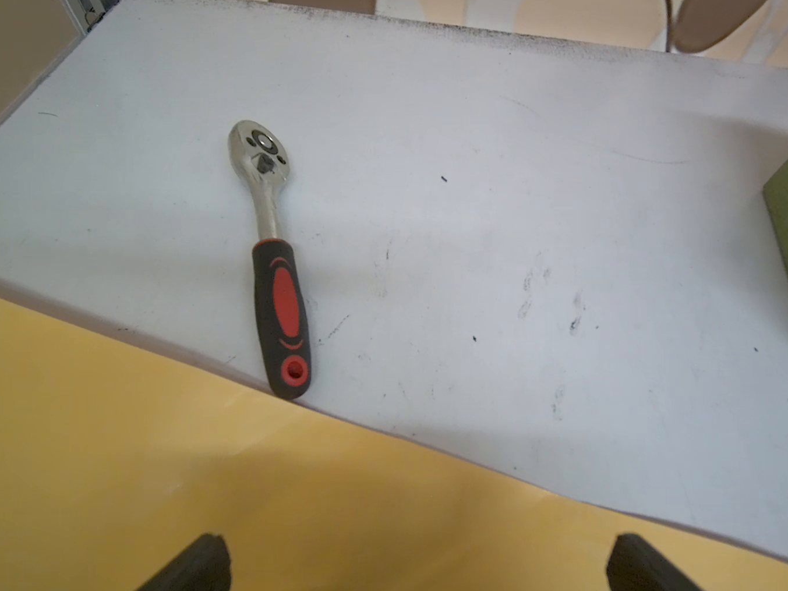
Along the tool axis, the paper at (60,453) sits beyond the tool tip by 47 mm.
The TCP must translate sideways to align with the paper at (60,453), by 129 mm left.
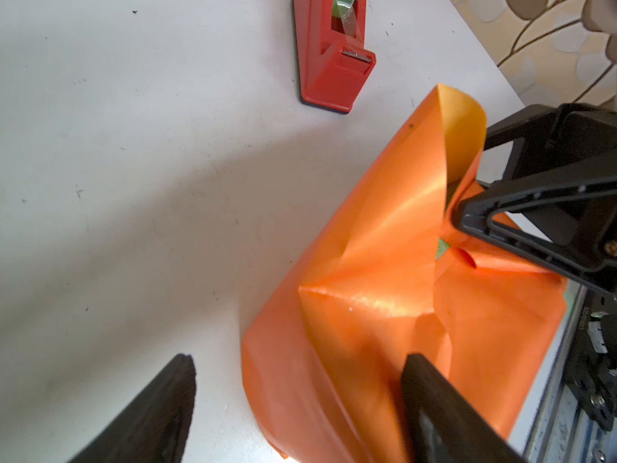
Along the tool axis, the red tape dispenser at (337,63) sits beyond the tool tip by 226 mm.
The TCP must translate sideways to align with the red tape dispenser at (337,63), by 37 mm right.
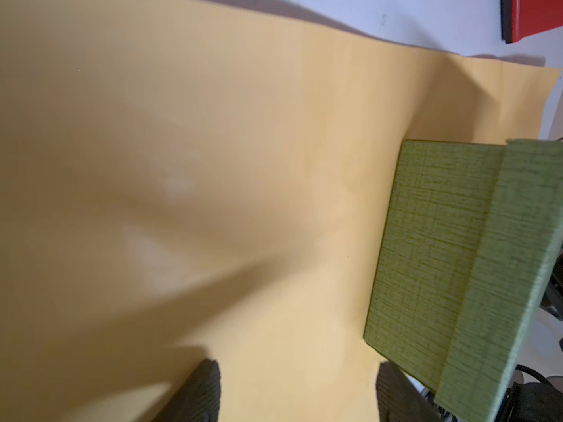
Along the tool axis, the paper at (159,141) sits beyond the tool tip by 13 mm.
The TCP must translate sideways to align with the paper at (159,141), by 37 mm left.
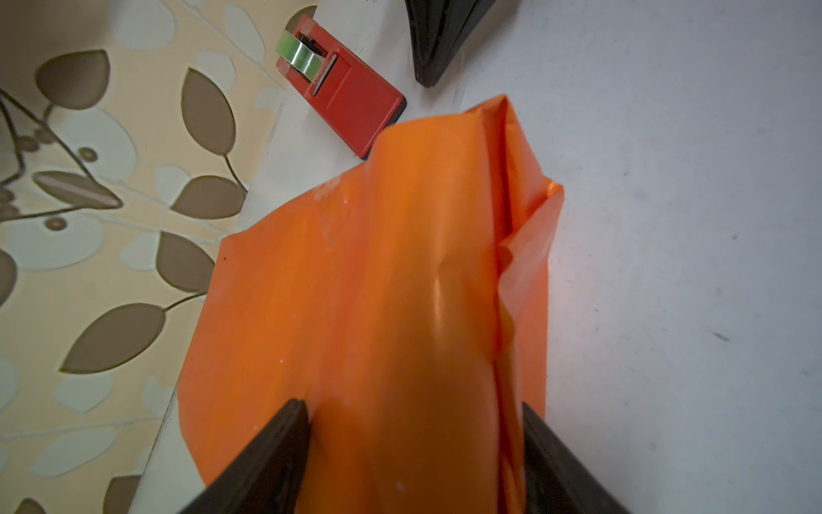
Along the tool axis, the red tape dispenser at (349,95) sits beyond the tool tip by 192 mm.
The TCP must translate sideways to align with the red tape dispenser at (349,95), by 44 mm left.
